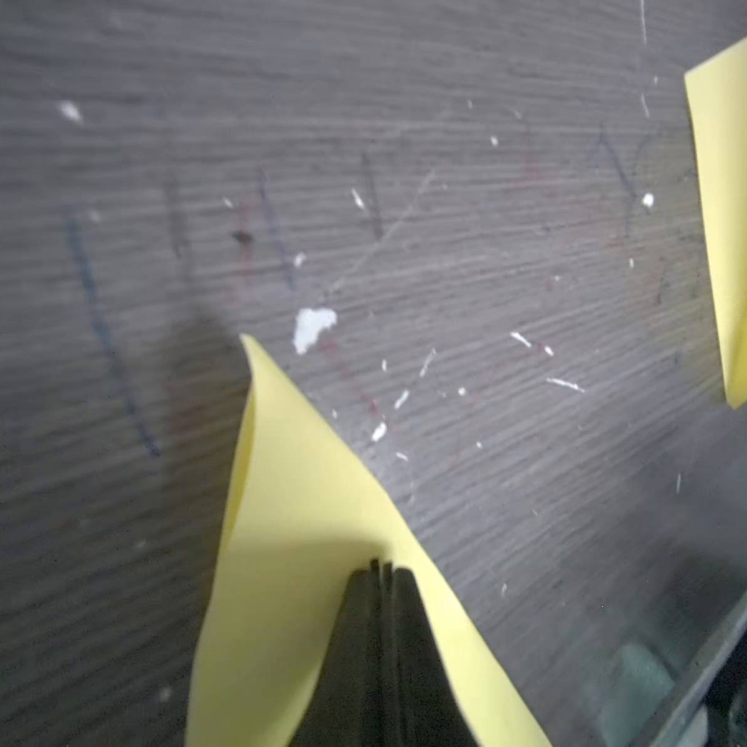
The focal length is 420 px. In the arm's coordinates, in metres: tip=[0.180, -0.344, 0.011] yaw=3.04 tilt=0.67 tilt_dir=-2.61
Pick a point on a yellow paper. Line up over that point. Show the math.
Yellow paper: at (312, 517)
Spot straight below the gripper: (365, 597)
Error right in the image ~ -0.013 m
Error up in the image ~ 0.021 m
Image right, in the arm's axes = (cos(yaw), sin(yaw)) = (cos(3.04), sin(3.04)) = (-0.995, 0.101)
Image up, in the arm's axes = (-sin(yaw), cos(yaw)) = (-0.101, -0.995)
Move = error right * image right + error up * image up = -0.013 * (-0.995, 0.101) + 0.021 * (-0.101, -0.995) = (0.011, -0.022) m
Goal = tip + move = (0.180, -0.344) + (0.011, -0.022) = (0.191, -0.366) m
Length of the move = sqrt(0.011**2 + (-0.022)**2) = 0.025 m
Lined up already (within 0.02 m)? 0.025 >= 0.02, so no
